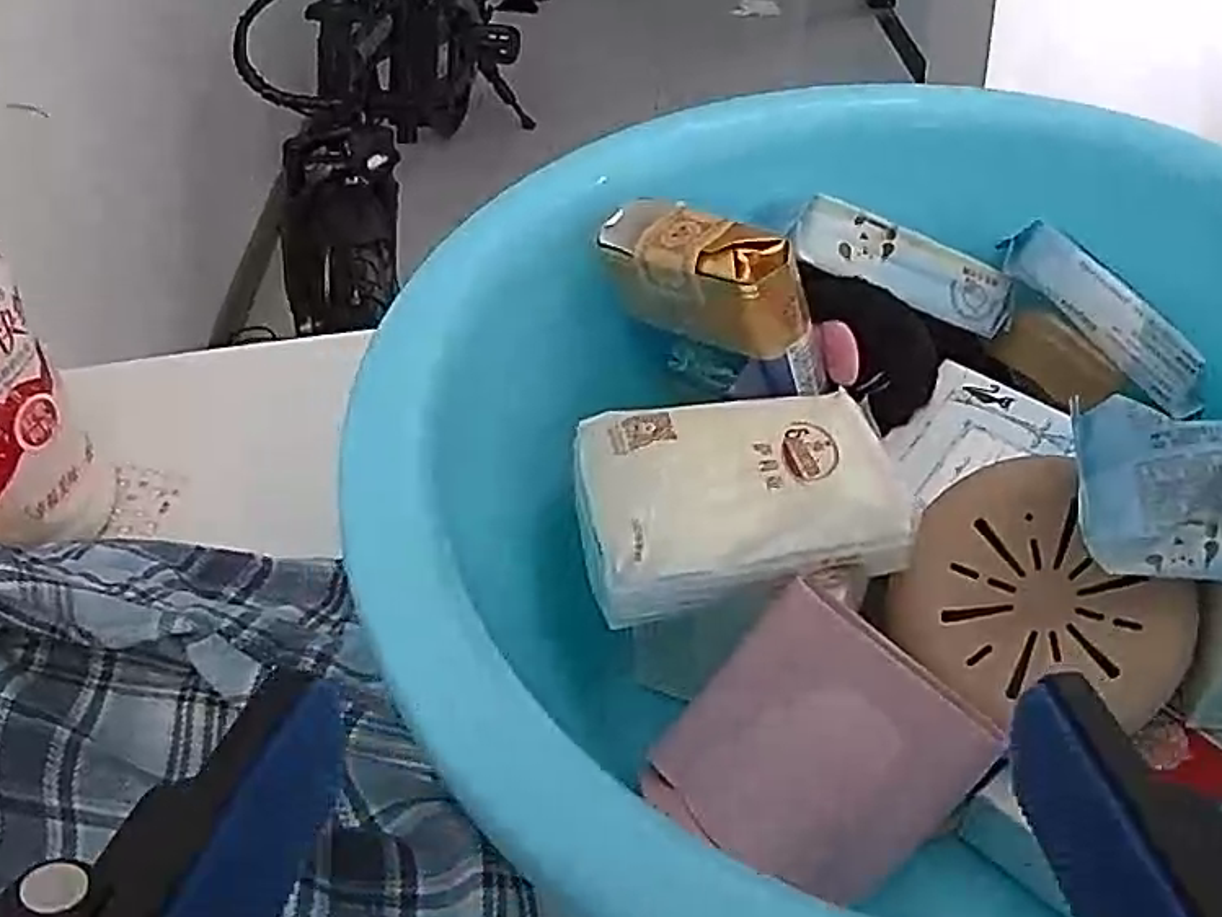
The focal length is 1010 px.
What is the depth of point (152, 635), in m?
0.27
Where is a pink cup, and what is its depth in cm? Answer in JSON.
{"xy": [816, 762], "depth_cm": 21.2}
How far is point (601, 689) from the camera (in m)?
0.27
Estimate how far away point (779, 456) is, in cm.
23.9
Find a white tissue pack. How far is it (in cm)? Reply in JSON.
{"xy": [734, 501], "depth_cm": 23.1}
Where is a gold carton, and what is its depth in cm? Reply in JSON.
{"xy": [694, 273], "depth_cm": 25.0}
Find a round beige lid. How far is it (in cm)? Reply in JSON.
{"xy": [1036, 615], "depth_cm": 23.0}
